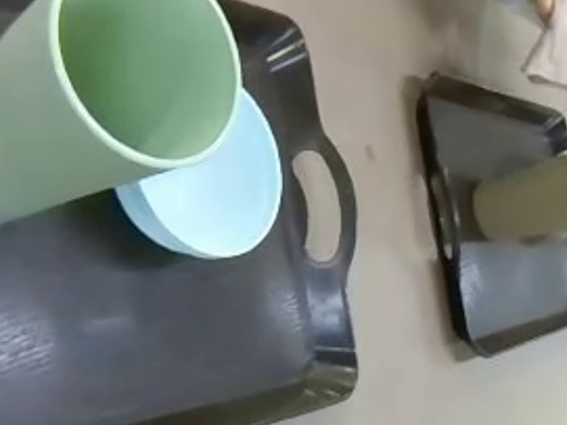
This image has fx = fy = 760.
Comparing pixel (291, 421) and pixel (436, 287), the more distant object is pixel (436, 287).
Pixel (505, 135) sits 877 mm from the camera.
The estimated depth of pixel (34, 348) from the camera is 381 mm.
